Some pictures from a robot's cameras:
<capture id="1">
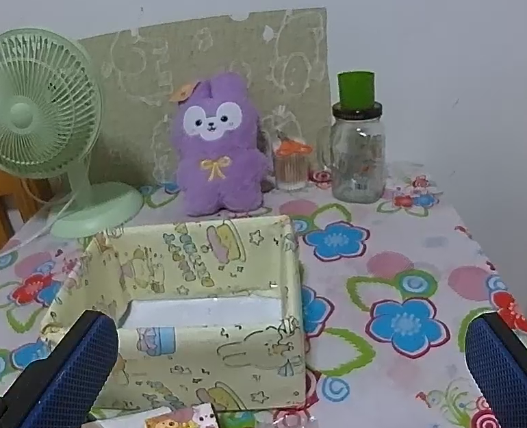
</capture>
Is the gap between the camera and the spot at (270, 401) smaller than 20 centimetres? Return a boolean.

false

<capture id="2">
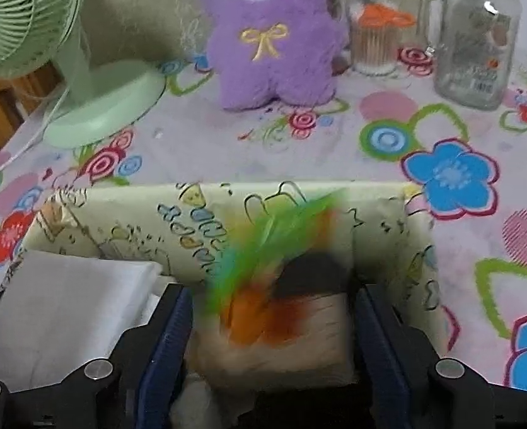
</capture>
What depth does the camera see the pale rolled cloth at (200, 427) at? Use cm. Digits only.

16.0

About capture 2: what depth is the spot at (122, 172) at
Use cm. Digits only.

35.3

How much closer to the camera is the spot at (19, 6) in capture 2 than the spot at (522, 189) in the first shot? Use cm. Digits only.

48.3

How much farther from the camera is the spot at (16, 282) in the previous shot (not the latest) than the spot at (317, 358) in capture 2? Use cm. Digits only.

40.6

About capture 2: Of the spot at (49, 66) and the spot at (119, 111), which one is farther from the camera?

spot at (49, 66)

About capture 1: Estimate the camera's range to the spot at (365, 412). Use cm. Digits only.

29.6

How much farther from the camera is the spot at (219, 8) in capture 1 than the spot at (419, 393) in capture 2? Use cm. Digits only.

54.4

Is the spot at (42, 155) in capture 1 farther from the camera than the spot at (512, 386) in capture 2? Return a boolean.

true

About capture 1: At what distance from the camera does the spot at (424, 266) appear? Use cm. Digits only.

45.2

